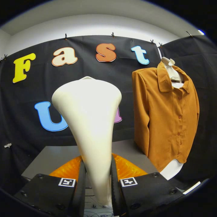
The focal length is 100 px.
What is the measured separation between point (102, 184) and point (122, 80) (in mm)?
934

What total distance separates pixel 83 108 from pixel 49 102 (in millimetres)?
774

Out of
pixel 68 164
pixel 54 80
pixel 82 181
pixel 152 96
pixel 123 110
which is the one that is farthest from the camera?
pixel 123 110

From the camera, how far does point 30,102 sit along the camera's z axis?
2.144 feet

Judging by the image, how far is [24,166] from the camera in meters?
0.65

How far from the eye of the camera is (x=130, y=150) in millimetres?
413

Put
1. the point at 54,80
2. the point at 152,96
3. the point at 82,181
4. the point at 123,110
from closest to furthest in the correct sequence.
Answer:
1. the point at 82,181
2. the point at 152,96
3. the point at 54,80
4. the point at 123,110

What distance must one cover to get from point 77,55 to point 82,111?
0.89 m

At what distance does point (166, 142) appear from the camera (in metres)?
0.38

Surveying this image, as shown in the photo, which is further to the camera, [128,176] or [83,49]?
[83,49]

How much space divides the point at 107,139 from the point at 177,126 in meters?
0.43

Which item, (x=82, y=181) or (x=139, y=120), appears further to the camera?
(x=139, y=120)

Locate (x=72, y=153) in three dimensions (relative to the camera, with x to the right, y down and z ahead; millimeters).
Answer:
(-169, 253, 409)

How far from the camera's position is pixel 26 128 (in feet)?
2.16

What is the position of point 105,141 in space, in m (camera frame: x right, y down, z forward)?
(-0.003, 0.042, 0.104)

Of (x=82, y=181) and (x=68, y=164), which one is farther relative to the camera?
(x=68, y=164)

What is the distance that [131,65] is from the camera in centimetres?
92.6

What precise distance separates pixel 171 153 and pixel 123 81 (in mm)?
791

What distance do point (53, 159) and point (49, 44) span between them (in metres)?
1.08

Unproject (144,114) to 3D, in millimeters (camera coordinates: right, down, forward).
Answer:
(137, 24, 354)

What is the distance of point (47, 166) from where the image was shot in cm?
28.3

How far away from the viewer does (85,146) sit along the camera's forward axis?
98mm

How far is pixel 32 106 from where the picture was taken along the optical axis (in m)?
0.66
